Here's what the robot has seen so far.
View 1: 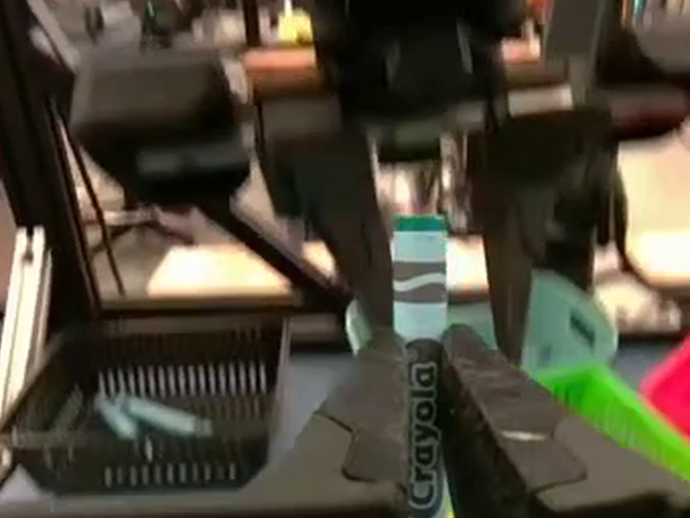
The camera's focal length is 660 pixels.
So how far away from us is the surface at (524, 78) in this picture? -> 0.190 m
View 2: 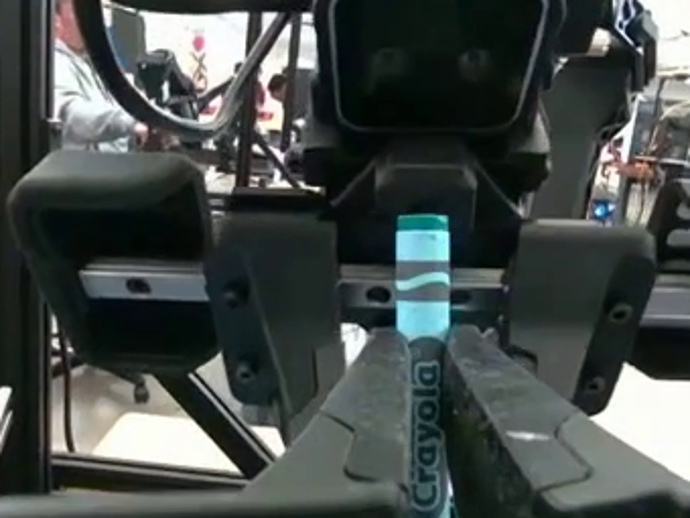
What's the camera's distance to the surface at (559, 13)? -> 0.129 m
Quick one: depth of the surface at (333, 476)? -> 0.062 m
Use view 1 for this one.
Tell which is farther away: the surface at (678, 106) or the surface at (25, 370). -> the surface at (25, 370)
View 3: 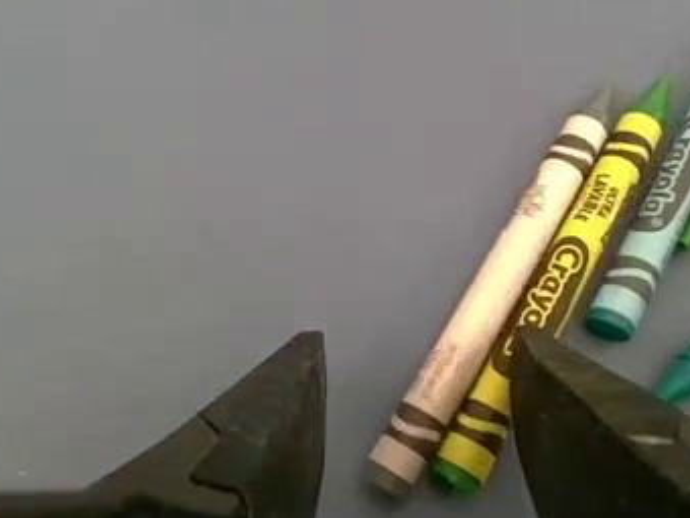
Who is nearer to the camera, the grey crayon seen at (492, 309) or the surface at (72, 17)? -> the grey crayon seen at (492, 309)
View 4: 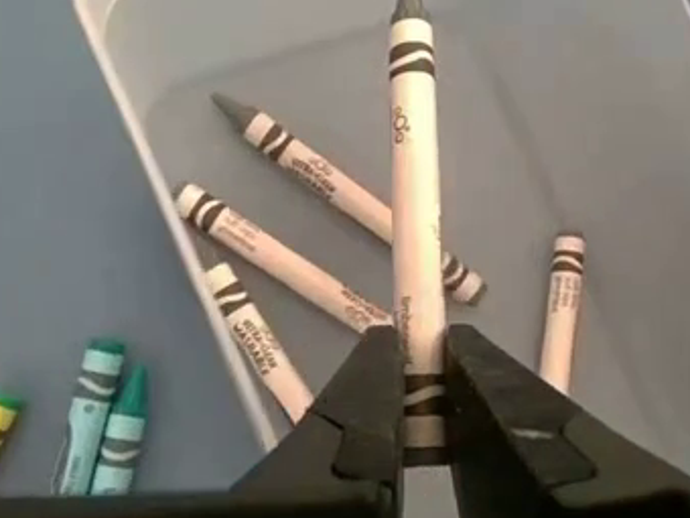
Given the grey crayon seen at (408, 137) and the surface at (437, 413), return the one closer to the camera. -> the surface at (437, 413)
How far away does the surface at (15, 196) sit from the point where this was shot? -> 0.167 m
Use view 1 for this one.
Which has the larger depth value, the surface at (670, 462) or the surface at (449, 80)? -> the surface at (670, 462)
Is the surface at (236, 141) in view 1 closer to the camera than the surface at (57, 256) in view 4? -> no
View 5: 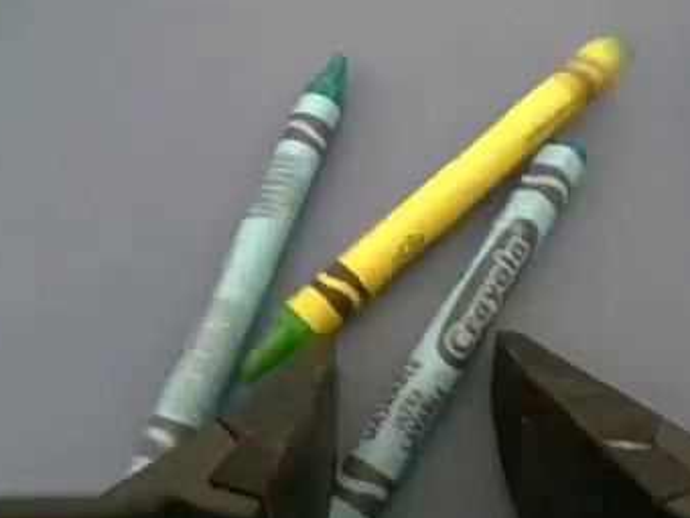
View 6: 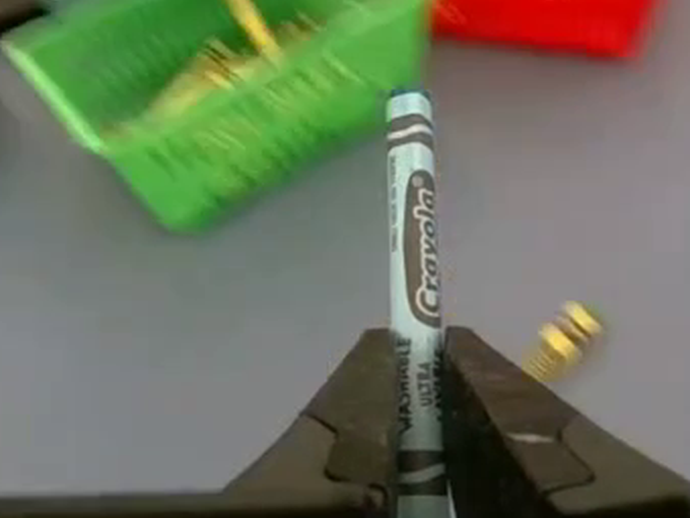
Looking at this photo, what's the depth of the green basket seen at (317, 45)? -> 0.242 m
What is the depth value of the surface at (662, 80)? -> 0.285 m
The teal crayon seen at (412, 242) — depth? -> 0.117 m
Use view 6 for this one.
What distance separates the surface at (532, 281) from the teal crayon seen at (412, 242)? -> 0.119 m
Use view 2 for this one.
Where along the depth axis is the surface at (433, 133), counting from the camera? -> 0.156 m
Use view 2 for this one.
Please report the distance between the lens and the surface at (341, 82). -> 0.145 m
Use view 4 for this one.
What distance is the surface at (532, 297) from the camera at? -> 0.193 m
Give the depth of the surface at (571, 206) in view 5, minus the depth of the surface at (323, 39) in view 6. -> -0.121 m
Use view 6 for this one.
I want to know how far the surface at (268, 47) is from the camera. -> 0.311 m
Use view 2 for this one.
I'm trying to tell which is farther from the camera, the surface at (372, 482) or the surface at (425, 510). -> the surface at (425, 510)
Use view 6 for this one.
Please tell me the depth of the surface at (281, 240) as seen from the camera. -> 0.258 m
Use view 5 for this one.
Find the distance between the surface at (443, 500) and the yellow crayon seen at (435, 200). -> 0.050 m
